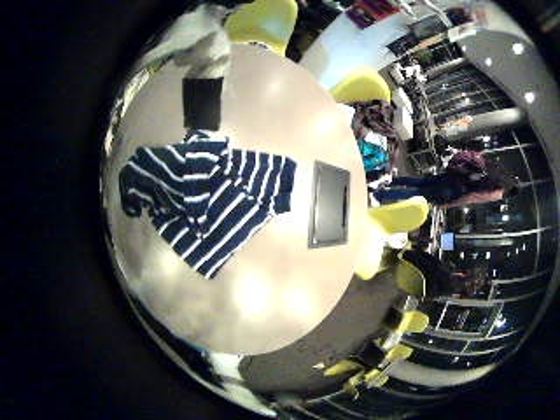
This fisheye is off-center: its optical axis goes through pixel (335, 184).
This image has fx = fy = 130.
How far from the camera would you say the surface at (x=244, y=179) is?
23.0 centimeters

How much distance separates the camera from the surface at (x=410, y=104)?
292.3 centimeters

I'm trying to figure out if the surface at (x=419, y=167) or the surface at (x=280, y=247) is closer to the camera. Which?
the surface at (x=280, y=247)

